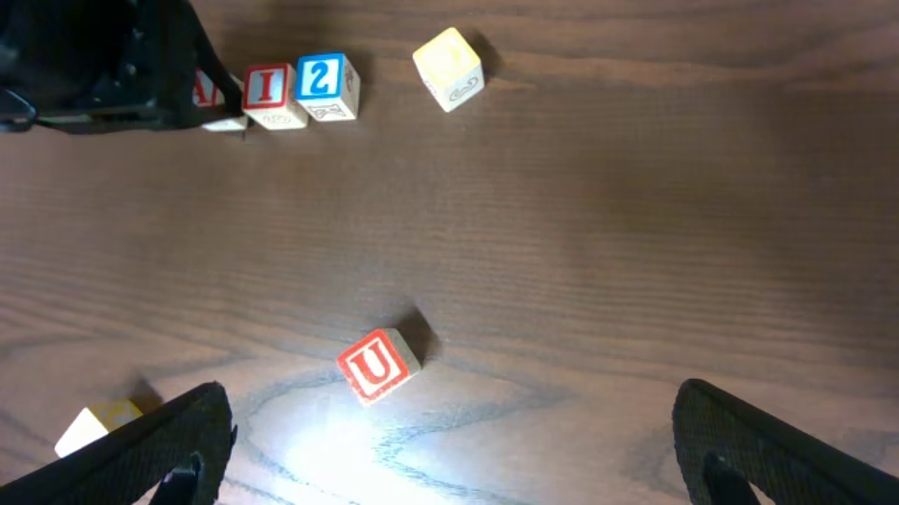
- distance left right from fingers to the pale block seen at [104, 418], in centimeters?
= left: 20.3
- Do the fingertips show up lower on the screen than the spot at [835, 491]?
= no
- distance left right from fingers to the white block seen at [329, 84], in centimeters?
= left: 7.0
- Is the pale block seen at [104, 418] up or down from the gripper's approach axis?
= down
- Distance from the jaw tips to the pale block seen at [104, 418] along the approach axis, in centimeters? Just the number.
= 12.9
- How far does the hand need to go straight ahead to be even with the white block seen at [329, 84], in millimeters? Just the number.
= 213
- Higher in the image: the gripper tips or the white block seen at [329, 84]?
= the white block seen at [329, 84]
